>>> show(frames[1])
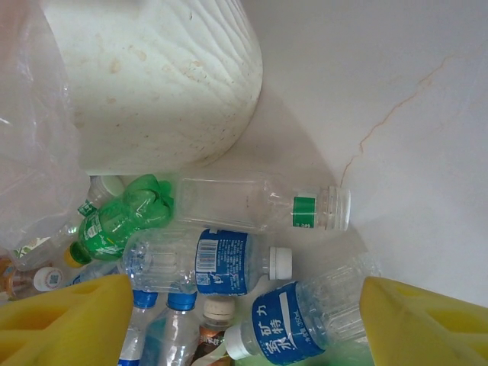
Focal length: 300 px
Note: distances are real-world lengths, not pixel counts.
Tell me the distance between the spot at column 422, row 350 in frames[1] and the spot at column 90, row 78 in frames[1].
About 14.3 centimeters, straight-line.
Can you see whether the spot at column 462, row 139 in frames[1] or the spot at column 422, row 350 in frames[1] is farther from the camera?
My answer is the spot at column 462, row 139 in frames[1].
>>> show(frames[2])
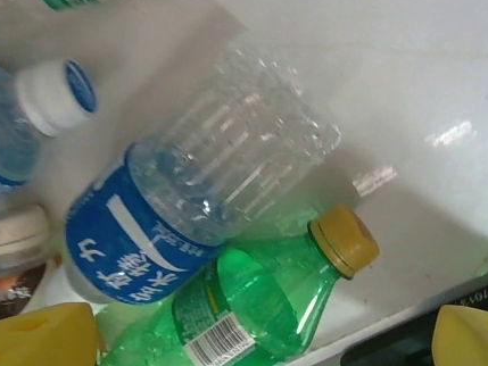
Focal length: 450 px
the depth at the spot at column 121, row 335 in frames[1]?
I'd say 8.9 centimeters.
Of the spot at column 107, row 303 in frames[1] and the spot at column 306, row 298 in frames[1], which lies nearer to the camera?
The spot at column 107, row 303 in frames[1] is closest.
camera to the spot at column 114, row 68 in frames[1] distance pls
About 13.3 centimeters.
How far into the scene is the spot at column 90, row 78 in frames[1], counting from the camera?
Its depth is about 12.4 centimeters.
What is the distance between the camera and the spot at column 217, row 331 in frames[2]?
Roughly 19.8 centimeters from the viewpoint.
